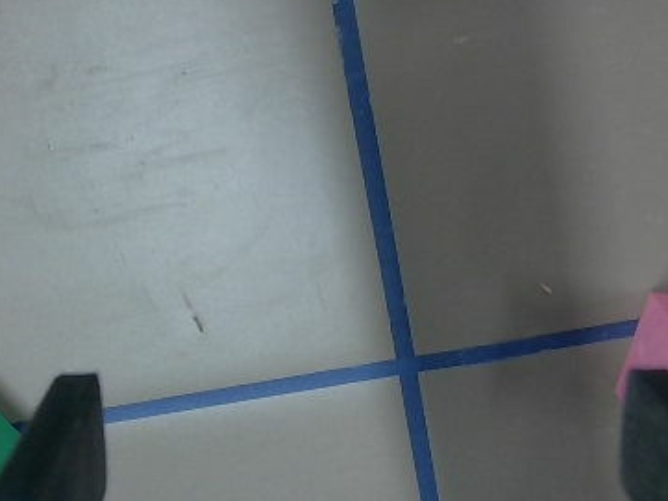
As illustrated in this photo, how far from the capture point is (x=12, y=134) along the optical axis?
1.320 feet

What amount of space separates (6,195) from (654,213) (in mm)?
315

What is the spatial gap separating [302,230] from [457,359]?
0.354 ft

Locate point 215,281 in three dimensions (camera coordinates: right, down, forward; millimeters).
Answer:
(-60, 16, 436)

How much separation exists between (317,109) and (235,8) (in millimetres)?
60

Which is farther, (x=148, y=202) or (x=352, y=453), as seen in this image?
(x=352, y=453)

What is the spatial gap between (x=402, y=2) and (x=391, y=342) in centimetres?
17.3

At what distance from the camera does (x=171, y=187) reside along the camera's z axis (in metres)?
0.415

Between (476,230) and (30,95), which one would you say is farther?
(476,230)

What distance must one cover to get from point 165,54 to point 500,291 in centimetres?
20.1

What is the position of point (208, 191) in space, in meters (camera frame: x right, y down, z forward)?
(-0.061, -0.029, 0.416)

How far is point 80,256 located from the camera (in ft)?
1.407

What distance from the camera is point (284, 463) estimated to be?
18.92 inches

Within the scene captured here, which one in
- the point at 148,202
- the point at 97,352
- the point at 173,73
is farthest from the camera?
the point at 97,352

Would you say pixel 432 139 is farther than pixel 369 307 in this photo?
No

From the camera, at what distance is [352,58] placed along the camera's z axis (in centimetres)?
39.1

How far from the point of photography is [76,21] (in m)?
0.381

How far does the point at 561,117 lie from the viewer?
404 mm

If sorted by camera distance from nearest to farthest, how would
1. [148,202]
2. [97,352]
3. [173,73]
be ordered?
1. [173,73]
2. [148,202]
3. [97,352]

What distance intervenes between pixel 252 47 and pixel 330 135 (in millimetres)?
55

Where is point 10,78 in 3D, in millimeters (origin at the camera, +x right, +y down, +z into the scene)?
(-150, -80, 391)

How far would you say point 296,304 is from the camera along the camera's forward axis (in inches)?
17.39

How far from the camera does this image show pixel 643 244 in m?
0.432
